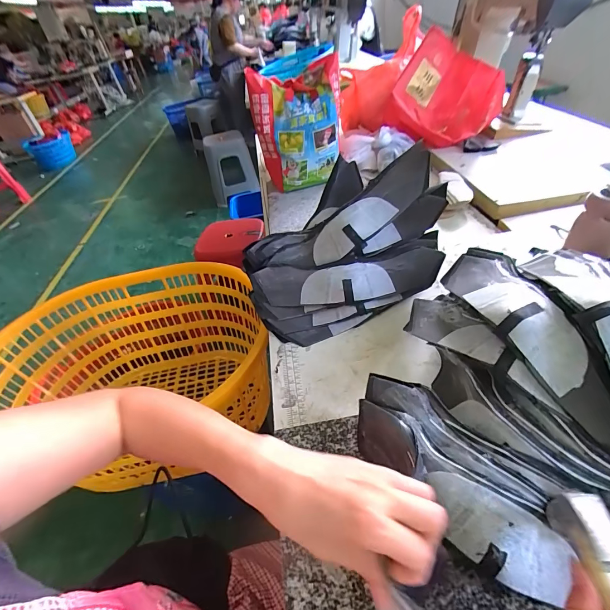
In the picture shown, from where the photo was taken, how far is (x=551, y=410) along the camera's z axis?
0.330 meters

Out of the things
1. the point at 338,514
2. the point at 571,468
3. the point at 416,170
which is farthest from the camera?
the point at 416,170

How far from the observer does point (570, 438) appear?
1.033 ft

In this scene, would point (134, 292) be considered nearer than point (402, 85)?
Yes

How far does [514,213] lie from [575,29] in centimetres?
170.0

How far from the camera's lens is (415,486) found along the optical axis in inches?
10.22

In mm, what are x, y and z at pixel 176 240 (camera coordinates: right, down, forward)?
(-977, -494, 2562)

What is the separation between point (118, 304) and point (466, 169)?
101.1 cm

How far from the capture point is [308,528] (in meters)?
0.245

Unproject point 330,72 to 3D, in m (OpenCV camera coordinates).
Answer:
(0.060, -0.549, 0.795)

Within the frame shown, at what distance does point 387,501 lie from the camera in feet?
0.778

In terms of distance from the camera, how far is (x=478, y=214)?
79.1 cm

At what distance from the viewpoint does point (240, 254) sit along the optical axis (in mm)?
1473

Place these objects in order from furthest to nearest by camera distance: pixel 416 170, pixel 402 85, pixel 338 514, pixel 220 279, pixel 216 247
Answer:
pixel 216 247 → pixel 402 85 → pixel 220 279 → pixel 416 170 → pixel 338 514

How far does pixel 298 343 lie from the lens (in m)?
0.548

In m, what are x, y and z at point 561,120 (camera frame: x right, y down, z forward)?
(0.792, -0.570, 1.039)

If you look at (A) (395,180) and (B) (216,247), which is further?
(B) (216,247)

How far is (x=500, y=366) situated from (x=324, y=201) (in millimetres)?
424

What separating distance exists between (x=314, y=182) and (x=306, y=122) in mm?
164

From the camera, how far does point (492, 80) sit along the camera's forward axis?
98.8 cm

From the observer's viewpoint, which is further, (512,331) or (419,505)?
(512,331)

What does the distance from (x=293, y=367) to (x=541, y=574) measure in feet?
1.130

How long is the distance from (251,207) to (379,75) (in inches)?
36.83
